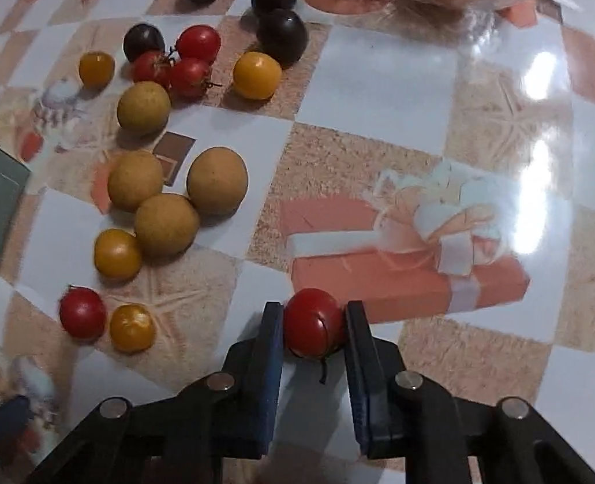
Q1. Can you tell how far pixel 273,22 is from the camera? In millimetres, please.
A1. ~142 mm

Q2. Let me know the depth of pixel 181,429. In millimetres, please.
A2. ~63 mm

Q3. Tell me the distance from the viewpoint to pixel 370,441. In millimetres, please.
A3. ~67 mm

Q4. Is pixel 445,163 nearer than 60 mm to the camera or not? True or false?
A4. false

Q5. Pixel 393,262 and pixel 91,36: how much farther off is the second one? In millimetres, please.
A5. ~61 mm

